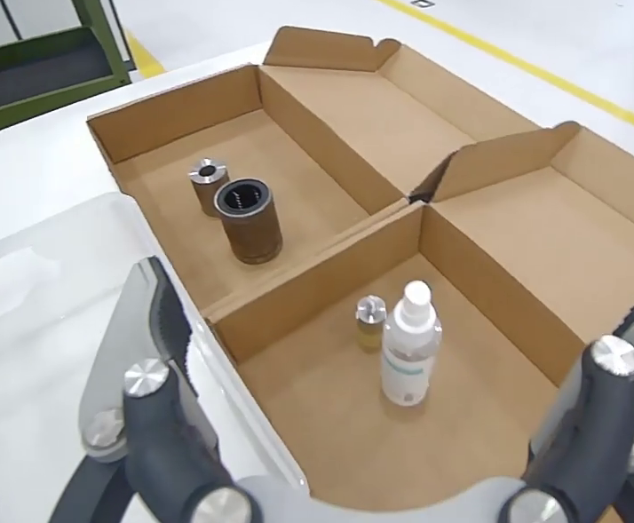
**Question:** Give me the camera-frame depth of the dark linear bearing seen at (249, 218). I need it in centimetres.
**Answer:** Roughly 39.6 centimeters from the viewpoint.

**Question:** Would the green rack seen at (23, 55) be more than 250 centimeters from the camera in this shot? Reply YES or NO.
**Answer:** NO

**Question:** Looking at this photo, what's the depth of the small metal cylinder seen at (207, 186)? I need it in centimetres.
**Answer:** That's 45.4 centimeters.

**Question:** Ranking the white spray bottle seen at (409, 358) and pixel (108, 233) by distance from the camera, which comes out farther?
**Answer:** The farther one is pixel (108, 233).

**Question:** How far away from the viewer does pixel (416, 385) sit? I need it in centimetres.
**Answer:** About 30.9 centimeters from the camera.

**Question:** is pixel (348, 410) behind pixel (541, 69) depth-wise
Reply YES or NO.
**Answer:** NO

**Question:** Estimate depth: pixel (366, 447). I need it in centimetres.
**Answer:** 32.7 centimeters or so.

